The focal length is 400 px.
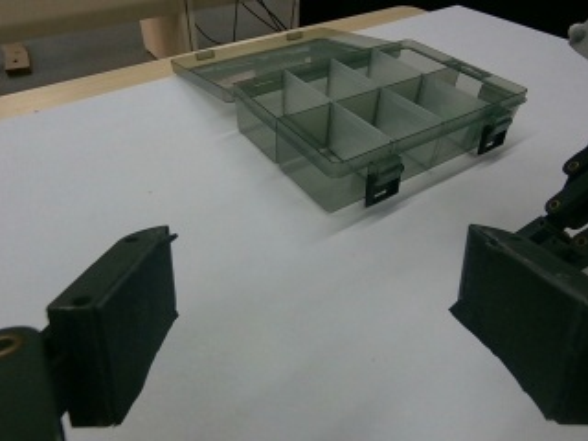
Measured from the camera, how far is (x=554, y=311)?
0.242 feet

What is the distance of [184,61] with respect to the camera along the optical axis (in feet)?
1.53

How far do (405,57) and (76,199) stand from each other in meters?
0.32

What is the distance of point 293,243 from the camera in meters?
0.24

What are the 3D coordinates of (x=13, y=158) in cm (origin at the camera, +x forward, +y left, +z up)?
(29.2, 21.1, 4.6)

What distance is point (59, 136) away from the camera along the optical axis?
1.037ft

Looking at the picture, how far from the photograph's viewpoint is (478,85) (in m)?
0.34

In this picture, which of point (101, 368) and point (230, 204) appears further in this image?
point (230, 204)

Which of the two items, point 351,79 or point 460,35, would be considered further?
point 460,35

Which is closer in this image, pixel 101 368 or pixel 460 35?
pixel 101 368

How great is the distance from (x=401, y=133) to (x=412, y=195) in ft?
0.18

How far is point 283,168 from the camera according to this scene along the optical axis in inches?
11.50

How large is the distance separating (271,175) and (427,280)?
0.13 meters

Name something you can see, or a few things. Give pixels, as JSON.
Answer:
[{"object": "box", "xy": [366, 118]}]

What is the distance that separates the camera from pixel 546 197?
0.947 ft

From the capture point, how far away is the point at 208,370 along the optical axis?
0.601ft

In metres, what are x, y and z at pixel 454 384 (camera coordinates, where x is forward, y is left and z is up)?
(0.184, -0.074, -0.076)

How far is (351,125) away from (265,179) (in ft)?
0.23
